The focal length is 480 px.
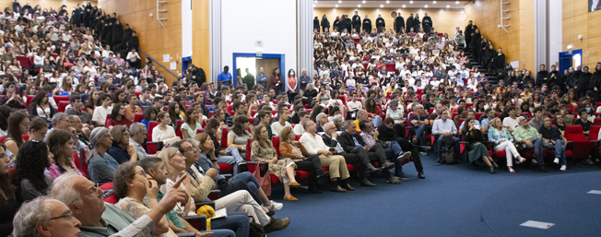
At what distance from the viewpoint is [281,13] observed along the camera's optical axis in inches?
496

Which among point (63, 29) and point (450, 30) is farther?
point (450, 30)

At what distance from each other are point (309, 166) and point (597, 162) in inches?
203

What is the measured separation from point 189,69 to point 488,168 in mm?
7633

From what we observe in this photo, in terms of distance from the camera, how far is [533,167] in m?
7.55

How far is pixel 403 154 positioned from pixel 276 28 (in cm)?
693

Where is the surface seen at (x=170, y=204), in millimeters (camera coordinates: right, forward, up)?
(-524, 1922, -344)

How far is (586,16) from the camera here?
13583 millimetres

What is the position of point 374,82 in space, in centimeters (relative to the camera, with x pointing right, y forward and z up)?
(213, 1390, 103)

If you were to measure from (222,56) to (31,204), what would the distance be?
35.7 feet

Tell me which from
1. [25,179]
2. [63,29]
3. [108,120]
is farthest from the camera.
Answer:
[63,29]

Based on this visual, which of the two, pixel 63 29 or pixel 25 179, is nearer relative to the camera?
pixel 25 179

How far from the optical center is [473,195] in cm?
549

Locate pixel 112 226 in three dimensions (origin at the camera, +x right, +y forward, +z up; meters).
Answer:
(-0.82, 2.09, -0.47)

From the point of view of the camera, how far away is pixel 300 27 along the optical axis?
1283 cm

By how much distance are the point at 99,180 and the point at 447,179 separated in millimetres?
4603

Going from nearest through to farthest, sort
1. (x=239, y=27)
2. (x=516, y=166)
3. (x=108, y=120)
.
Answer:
(x=108, y=120) < (x=516, y=166) < (x=239, y=27)

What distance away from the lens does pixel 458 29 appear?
1928 cm

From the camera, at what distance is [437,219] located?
4429mm

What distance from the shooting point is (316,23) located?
18569mm

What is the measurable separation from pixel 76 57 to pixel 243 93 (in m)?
5.23

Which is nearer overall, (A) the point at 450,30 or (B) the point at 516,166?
(B) the point at 516,166

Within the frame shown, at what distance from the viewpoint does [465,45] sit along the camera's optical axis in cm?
1870
